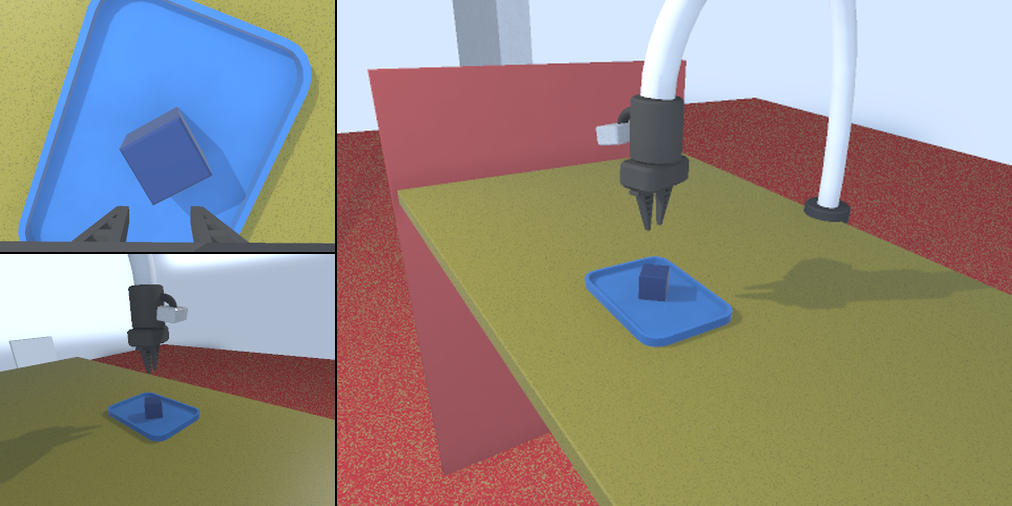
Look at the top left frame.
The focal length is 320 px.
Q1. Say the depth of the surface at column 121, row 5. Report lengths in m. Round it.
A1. Around 0.19 m.

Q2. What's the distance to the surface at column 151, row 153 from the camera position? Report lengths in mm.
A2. Close to 175 mm.

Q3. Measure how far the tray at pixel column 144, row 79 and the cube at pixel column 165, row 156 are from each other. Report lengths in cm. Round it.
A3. ~6 cm

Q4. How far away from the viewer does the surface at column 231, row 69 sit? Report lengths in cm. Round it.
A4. Roughly 20 cm.

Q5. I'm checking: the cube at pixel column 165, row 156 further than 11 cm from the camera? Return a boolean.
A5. true

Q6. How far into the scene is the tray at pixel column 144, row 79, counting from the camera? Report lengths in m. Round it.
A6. Roughly 0.20 m from the viewpoint.

